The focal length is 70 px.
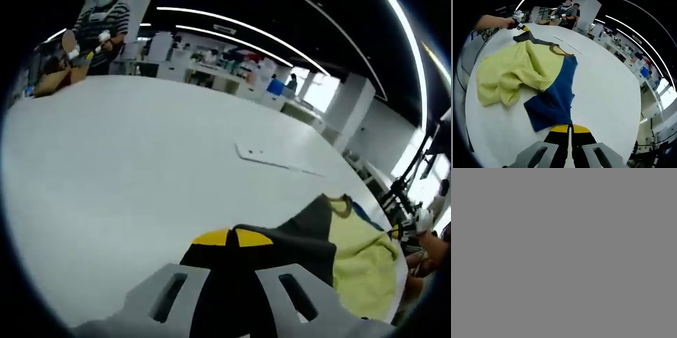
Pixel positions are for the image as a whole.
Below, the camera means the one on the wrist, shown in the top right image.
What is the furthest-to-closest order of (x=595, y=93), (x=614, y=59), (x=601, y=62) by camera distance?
(x=614, y=59) > (x=601, y=62) > (x=595, y=93)

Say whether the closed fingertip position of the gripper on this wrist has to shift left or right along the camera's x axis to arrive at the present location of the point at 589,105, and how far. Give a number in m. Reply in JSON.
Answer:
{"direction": "right", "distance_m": 0.039}

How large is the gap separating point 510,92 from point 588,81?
0.214 meters

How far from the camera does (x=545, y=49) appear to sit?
0.868ft

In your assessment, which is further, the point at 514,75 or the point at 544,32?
the point at 544,32

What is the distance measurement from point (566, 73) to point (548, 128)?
0.483 ft

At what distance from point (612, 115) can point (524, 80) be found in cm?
23.6

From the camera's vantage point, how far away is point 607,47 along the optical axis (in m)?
1.902

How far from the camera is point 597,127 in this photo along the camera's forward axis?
0.476ft

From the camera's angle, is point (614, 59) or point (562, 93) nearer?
point (562, 93)

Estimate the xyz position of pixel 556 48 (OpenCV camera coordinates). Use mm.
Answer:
(-56, -183, 293)

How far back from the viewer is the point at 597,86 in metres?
0.229

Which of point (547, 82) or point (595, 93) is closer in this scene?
point (547, 82)

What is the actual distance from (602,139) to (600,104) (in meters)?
0.095

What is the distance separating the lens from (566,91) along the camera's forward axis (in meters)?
0.159

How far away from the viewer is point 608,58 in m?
0.487

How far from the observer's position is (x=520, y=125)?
0.102 meters

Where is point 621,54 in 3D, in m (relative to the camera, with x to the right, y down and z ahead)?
(1.465, -0.976, 1.493)

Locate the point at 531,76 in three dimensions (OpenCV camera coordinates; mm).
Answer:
(-72, -25, 130)

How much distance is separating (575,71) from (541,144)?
22.1 cm

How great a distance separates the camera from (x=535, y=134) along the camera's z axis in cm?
10.3

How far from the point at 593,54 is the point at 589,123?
1.301 feet

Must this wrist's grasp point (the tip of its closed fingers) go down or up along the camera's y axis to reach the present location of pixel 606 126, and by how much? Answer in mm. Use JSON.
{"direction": "down", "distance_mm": 37}

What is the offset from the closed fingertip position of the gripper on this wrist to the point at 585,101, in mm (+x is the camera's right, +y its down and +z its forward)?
(30, -25, 50)

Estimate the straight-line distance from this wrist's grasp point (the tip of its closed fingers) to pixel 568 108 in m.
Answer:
0.024

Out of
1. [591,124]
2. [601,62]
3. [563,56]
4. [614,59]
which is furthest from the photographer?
[614,59]

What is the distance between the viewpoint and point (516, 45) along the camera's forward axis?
23.8 cm
